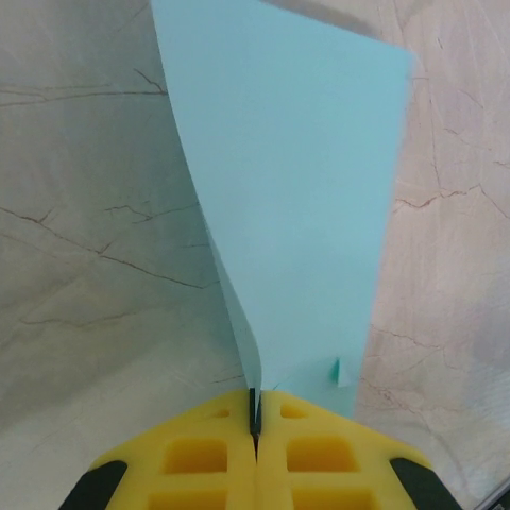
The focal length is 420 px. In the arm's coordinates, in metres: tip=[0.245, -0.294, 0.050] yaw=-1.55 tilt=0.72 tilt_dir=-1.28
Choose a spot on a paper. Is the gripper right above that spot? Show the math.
Paper: pixel (288, 101)
Going straight down, the gripper lands at: (180, 357)
Offset right in the picture ≈ 0.037 m
Offset up in the picture ≈ 0.069 m
Picture right, in the arm's axes = (cos(yaw), sin(yaw)) = (cos(-1.55), sin(-1.55)) = (0.021, -1.000)
Picture up, in the arm's axes = (-sin(yaw), cos(yaw)) = (1.000, 0.021)
Move = offset right * picture right + offset up * picture up = 0.037 * (0.021, -1.000) + 0.069 * (1.000, 0.021) = (0.070, -0.036) m
Goal = tip + move = (0.245, -0.294) + (0.070, -0.036) = (0.315, -0.330) m
Length of the move = sqrt(0.070^2 + (-0.036)^2) = 0.079 m
Lined up (within 0.02 m)? 0.079 >= 0.02, so no
